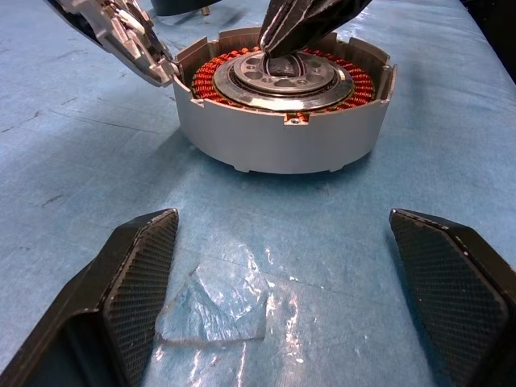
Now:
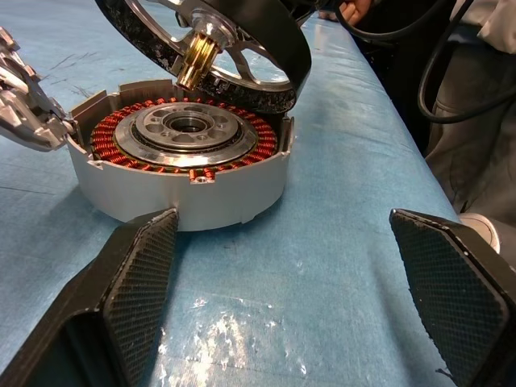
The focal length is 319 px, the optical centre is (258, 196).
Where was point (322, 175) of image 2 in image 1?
[414, 126]
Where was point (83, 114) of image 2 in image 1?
[186, 59]
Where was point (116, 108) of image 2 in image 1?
[215, 55]
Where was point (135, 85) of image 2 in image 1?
[233, 32]
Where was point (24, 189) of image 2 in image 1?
[135, 128]
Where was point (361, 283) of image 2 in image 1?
hidden
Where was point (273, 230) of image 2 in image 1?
[365, 175]
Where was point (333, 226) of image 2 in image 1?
[427, 176]
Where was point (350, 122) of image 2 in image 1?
[445, 74]
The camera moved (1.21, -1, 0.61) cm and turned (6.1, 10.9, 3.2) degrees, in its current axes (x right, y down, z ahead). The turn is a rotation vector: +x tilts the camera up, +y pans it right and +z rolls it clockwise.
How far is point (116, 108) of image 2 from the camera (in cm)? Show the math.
Match in image 1: (215, 55)
Lens distortion: small
With the camera's turn undone = (215, 55) rotated by (-6.1, -10.9, -3.2) degrees = (147, 93)
Parallax in x = 147 − 116 = 31 px
Pixels from centre = 147 − 258 = -111 px
Depth = (focal length × move right − pixels from centre × move ahead) ÷ parallax = (319 × 1.21 − (-111) × 0.61) ÷ 31 = (385.99 − (-67.71)) ÷ 31 = 453.7 ÷ 31 = 14.6 cm
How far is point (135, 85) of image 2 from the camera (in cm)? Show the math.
Match in image 1: (233, 32)
Lens distortion: small
With the camera's turn undone = (233, 32) rotated by (-6.1, -10.9, -3.2) degrees = (165, 71)
Parallax in x = 165 − 135 = 30 px
Pixels from centre = 165 − 258 = -93 px
Depth = (focal length × move right − pixels from centre × move ahead) ÷ parallax = (319 × 1.21 − (-93) × 0.61) ÷ 30 = (385.99 − (-56.73)) ÷ 30 = 442.72 ÷ 30 = 14.8 cm
